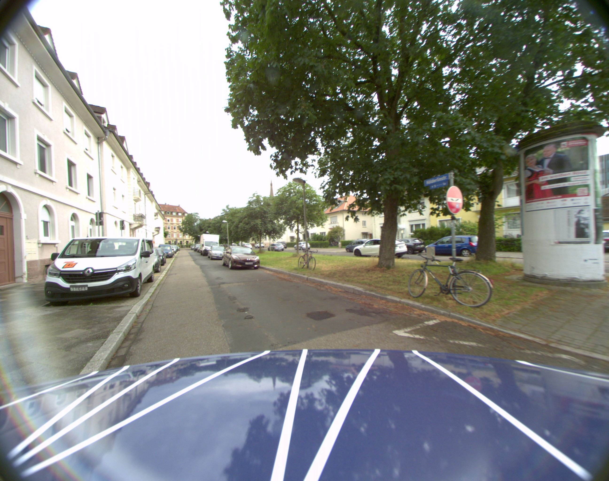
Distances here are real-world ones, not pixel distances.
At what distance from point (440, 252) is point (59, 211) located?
24861 mm

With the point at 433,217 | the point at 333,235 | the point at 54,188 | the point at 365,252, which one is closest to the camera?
the point at 433,217

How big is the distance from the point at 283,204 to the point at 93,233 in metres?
13.6

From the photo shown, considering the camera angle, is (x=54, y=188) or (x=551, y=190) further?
(x=54, y=188)

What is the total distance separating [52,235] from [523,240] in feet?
61.9

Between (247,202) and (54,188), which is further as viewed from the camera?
(247,202)

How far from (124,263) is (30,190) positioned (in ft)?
23.4

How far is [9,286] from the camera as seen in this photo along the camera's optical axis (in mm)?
7838

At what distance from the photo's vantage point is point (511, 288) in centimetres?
605

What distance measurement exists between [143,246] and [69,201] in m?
8.47

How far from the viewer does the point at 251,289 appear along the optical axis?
758 centimetres

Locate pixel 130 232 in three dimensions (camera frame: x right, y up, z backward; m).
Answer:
(-19.65, 1.20, -24.03)

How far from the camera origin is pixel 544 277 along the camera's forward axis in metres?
5.57

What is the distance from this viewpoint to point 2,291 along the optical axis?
24.1ft

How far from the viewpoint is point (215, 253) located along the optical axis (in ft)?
71.6

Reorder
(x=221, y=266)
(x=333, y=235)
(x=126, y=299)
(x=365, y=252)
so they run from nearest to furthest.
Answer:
(x=126, y=299) < (x=221, y=266) < (x=365, y=252) < (x=333, y=235)

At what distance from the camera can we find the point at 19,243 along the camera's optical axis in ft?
26.8

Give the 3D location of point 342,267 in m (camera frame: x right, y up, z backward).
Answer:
(1.96, -1.30, -11.35)

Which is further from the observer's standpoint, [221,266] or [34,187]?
[221,266]

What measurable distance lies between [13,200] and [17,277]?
2882mm

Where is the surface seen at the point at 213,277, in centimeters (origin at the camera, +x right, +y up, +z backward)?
(-461, -172, -1076)

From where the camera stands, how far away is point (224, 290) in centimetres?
764

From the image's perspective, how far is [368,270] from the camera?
28.8ft
